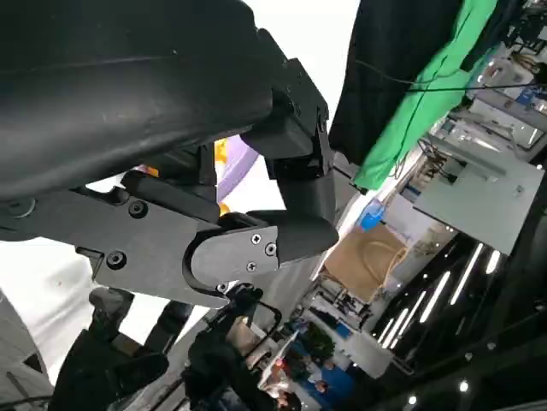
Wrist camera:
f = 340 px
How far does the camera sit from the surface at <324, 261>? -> 1.341 m.
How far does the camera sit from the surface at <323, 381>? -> 5.020 m.
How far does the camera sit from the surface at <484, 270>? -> 4.398 m.
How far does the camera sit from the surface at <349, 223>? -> 1.242 m.
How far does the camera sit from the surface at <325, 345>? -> 5.210 m.
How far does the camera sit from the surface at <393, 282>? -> 5.544 m.
